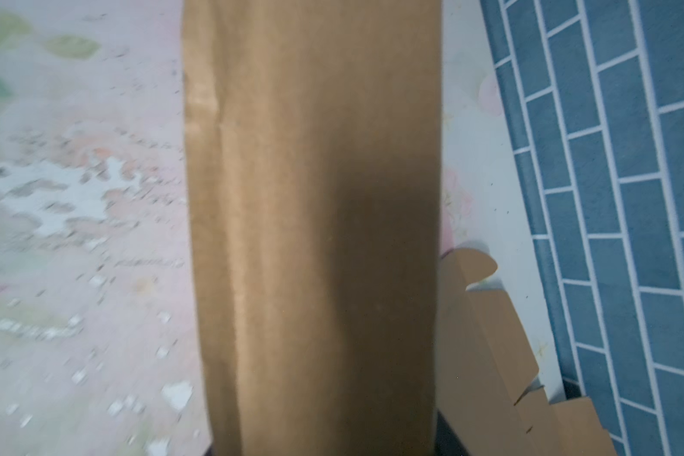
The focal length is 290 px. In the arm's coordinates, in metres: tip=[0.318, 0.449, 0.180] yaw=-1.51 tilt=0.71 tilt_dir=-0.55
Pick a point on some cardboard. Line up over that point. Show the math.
Cardboard: at (514, 432)
Where the gripper would land: (239, 307)
Gap right in the picture ≈ 0.348 m
Gap up in the picture ≈ -0.175 m
Picture right, in the arm's axes = (cos(yaw), sin(yaw)) = (cos(-1.51), sin(-1.51)) = (0.061, -0.998)
Picture up, in the arm's axes = (-sin(yaw), cos(yaw)) = (0.998, 0.061)
Move = gap right * picture right + gap up * picture up = 0.348 * (0.061, -0.998) + (-0.175) * (0.998, 0.061) = (-0.153, -0.358) m
New position = tip + move = (0.318, 0.449) + (-0.153, -0.358) = (0.165, 0.091) m
Distance to move = sqrt((-0.153)^2 + (-0.358)^2) = 0.389 m
Lined up before moving (within 0.02 m)? 0.389 >= 0.02, so no
